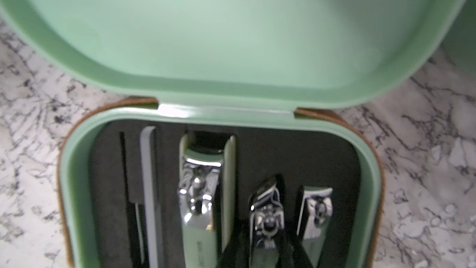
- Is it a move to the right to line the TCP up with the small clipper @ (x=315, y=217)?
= yes
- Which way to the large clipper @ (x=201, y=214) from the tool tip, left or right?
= left
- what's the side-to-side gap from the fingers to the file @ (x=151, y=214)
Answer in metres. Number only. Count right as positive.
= -0.043
